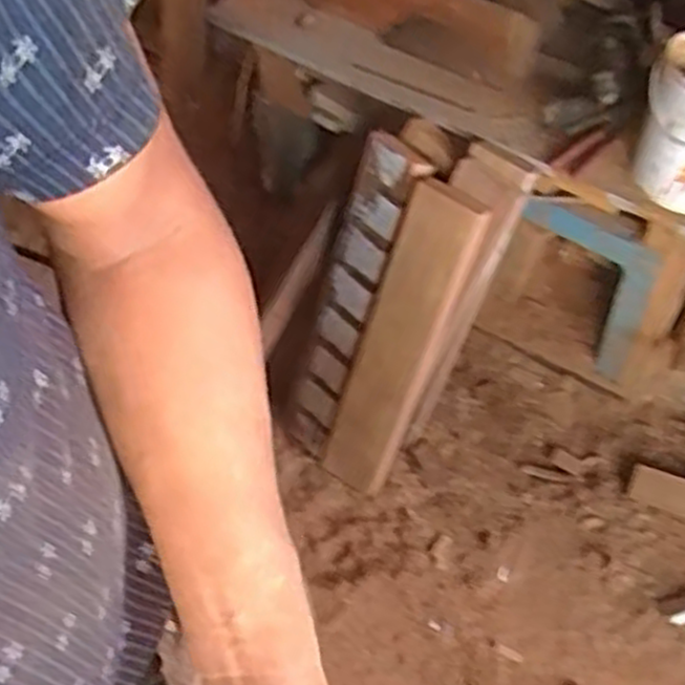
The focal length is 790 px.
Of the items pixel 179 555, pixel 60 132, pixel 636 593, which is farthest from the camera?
pixel 636 593

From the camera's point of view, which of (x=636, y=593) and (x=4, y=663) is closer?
(x=4, y=663)

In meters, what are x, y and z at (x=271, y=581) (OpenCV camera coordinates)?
(-0.034, 0.124, 0.409)

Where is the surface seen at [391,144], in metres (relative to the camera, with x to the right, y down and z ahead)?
(0.089, -0.315, 1.301)

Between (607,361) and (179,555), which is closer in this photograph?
(179,555)

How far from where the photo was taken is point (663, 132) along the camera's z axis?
107.3 centimetres

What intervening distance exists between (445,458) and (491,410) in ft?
0.49

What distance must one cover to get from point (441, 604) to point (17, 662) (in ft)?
3.56

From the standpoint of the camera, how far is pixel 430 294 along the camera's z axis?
1.27 meters

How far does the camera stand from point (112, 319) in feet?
1.34

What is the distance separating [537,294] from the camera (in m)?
1.64

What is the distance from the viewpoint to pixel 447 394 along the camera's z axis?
160.6cm

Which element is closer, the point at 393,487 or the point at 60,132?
the point at 60,132

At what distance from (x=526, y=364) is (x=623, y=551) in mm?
439

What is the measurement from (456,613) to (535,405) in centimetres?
46.7

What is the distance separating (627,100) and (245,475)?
41.96 inches

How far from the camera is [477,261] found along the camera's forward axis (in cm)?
128.7

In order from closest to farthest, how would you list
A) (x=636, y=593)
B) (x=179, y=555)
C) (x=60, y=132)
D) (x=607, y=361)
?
(x=60, y=132) < (x=179, y=555) < (x=636, y=593) < (x=607, y=361)

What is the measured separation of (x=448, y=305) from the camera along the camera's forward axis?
1.26 m

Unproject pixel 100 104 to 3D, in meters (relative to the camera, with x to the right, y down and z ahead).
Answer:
(-0.080, -0.081, 0.298)

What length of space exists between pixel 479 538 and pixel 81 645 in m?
1.14

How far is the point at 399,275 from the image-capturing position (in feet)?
4.26

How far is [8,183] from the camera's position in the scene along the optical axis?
314 mm
